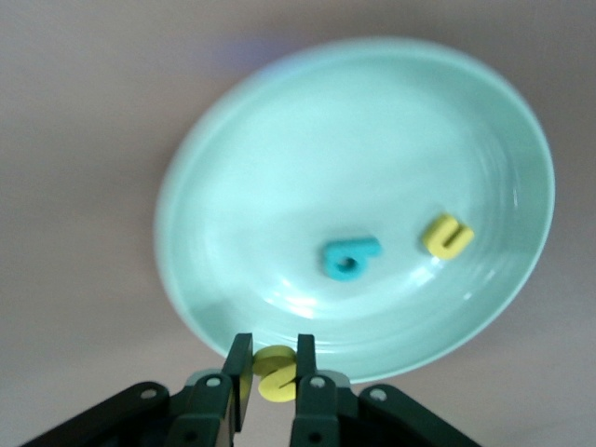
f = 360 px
Locate the green plate and estimate the distance from the camera (meters).
(280, 122), 0.164 m

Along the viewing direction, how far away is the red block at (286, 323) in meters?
no red block in this image

